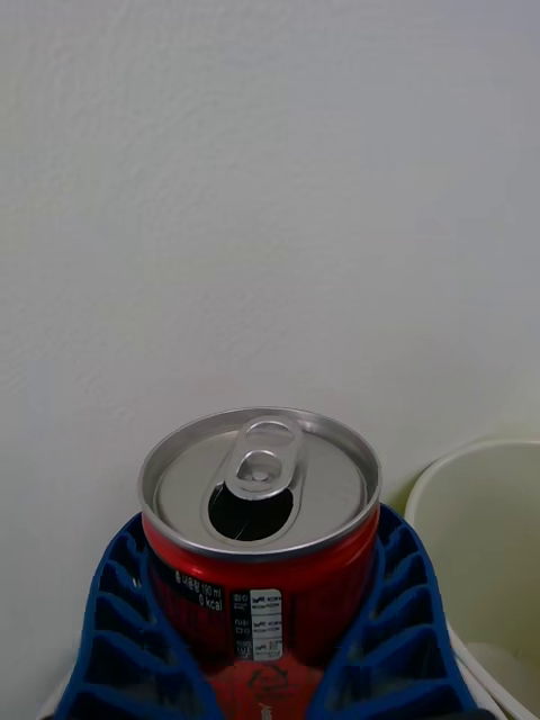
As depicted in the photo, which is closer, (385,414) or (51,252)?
(51,252)

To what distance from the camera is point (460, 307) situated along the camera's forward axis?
26.0cm

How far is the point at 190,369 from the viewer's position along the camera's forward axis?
0.19 metres

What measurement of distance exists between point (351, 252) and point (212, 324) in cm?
7.7

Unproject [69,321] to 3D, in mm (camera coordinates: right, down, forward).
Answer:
(-74, -15, 164)

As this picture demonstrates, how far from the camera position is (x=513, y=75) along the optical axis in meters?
0.22

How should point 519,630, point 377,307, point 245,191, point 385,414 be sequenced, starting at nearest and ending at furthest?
point 245,191
point 377,307
point 385,414
point 519,630

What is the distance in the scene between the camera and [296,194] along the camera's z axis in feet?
0.62

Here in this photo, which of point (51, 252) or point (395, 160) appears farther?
point (395, 160)

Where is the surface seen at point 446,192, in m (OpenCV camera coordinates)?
(0.091, -0.087, 0.226)

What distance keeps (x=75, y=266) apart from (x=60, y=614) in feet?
0.52

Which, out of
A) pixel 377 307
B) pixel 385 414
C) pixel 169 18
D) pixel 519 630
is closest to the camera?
pixel 169 18

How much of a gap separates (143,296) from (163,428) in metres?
0.06

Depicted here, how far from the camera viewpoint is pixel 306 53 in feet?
0.57

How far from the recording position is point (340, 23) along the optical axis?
0.17 meters

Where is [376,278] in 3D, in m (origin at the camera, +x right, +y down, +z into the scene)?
(0.055, -0.042, 0.224)

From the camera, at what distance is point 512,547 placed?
0.35m

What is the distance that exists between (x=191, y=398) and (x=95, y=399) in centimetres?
4.0

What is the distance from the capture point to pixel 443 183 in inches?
8.81

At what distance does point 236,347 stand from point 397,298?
94mm

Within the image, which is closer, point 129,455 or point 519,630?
point 129,455

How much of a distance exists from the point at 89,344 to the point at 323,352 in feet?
0.36

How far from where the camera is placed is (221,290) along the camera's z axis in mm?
188
